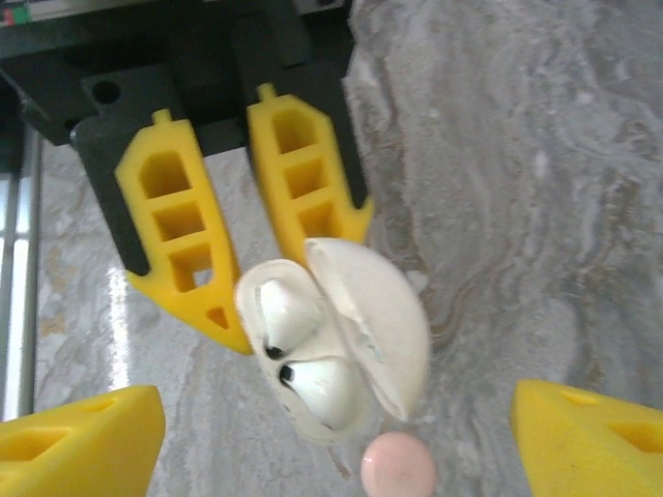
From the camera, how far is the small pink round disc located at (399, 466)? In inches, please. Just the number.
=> 10.2
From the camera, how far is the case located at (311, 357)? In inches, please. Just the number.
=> 3.8
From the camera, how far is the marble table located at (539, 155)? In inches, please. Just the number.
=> 15.5
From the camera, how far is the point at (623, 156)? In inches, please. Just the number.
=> 15.8
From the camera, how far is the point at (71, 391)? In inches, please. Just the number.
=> 11.1
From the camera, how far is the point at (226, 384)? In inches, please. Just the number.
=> 11.5
